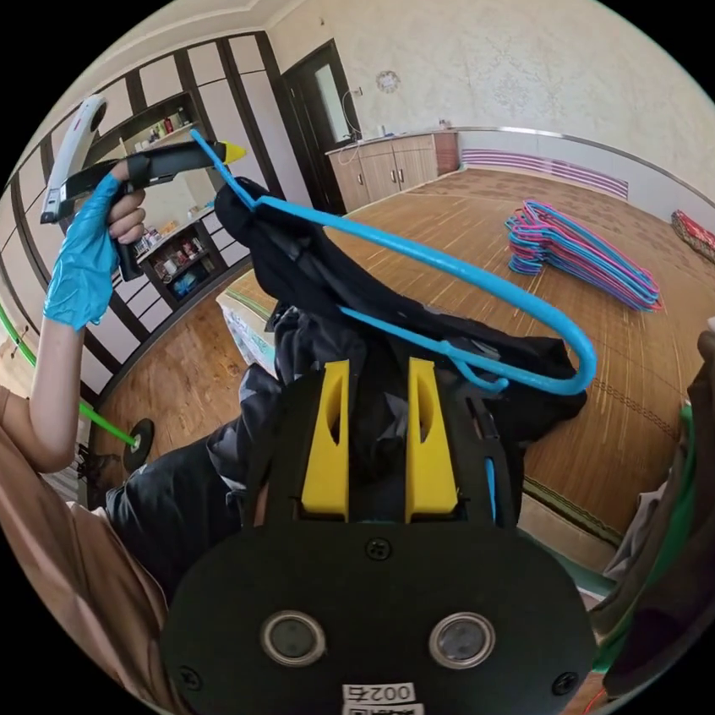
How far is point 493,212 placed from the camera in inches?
42.08

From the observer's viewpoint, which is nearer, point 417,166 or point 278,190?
point 417,166

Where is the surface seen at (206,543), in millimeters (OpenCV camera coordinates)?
(-267, 307, 282)

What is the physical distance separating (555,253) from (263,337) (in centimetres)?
102.9

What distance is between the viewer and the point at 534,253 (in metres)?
0.562

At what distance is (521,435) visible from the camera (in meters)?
0.315

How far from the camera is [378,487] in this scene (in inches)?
13.42

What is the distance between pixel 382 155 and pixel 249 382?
323.0 centimetres

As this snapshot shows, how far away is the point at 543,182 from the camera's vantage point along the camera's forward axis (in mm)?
1505

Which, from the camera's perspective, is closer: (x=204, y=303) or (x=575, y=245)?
(x=575, y=245)

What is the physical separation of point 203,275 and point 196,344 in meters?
1.960

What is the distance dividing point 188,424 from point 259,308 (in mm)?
1800

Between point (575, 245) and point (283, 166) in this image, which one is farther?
point (283, 166)

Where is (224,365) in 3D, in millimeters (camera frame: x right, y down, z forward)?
(-1399, 72, 2296)

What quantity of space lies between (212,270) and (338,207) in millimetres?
2890

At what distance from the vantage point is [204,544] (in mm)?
280

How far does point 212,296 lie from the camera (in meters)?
3.809

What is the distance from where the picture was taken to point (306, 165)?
12.969ft

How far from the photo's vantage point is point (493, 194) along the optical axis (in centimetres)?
133.8

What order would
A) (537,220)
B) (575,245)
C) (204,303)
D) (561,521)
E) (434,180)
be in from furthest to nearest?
1. (204,303)
2. (434,180)
3. (537,220)
4. (575,245)
5. (561,521)

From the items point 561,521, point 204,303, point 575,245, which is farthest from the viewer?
point 204,303

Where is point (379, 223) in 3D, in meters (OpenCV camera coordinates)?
(0.110, -0.765, 1.238)

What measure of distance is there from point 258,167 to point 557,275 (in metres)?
5.052
